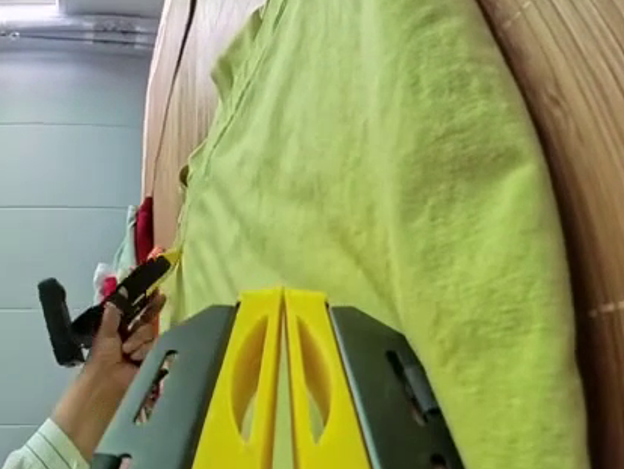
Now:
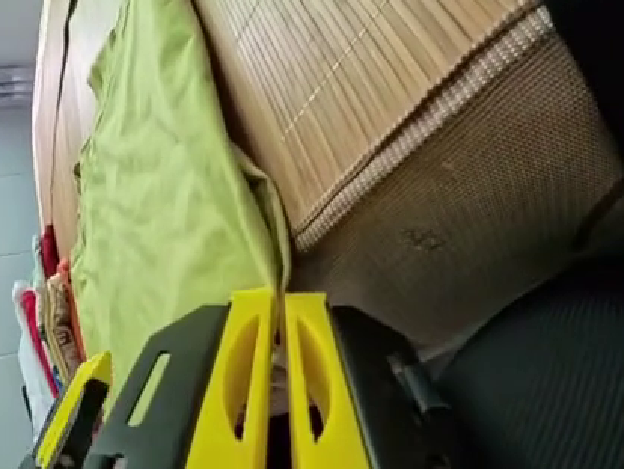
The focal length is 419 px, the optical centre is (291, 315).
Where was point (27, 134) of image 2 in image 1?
[143, 91]
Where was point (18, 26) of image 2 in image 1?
out of view
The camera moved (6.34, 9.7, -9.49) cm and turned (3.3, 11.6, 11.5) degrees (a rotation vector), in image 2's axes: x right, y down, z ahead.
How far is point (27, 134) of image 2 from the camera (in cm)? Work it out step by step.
Same point in image 1: (143, 91)
Lens distortion: too large to triangulate
Estimated depth ≈ 196.4 cm
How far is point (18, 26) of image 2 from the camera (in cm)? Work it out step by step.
Same point in image 1: out of view, so can't triangulate
Estimated depth ≈ 156.7 cm
